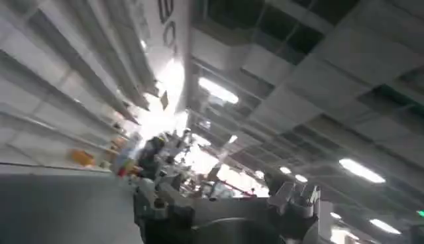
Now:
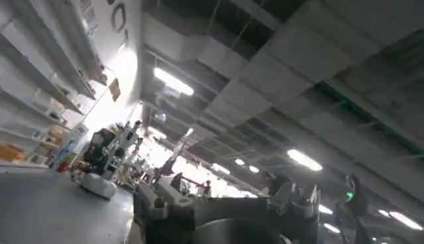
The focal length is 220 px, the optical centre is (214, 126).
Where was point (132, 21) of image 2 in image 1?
[180, 36]
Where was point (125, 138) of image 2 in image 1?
[175, 146]
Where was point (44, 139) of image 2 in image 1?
[109, 147]
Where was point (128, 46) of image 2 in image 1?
[177, 59]
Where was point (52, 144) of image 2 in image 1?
[114, 151]
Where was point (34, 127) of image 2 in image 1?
[102, 137]
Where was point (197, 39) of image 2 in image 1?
[241, 48]
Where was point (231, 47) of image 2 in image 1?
[277, 54]
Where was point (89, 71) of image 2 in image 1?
[145, 85]
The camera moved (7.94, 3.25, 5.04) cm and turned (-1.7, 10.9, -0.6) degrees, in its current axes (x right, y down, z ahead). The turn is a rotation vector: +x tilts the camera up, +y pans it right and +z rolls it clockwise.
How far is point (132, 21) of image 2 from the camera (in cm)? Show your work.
Same point in image 1: (180, 36)
Lens distortion: small
Without the rotation = (180, 36) rotated by (1.7, -10.9, 0.6) degrees = (136, 23)
Shift in x = 136 - 132 = 4 px, too small to triangulate
Estimated depth ≈ 431.1 cm
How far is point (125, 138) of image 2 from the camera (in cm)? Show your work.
Same point in image 1: (175, 146)
Lens distortion: small
Without the rotation = (175, 146) rotated by (1.7, -10.9, 0.6) degrees = (130, 140)
Shift in x = 130 - 125 = 5 px, too small to triangulate
Estimated depth ≈ 457.6 cm
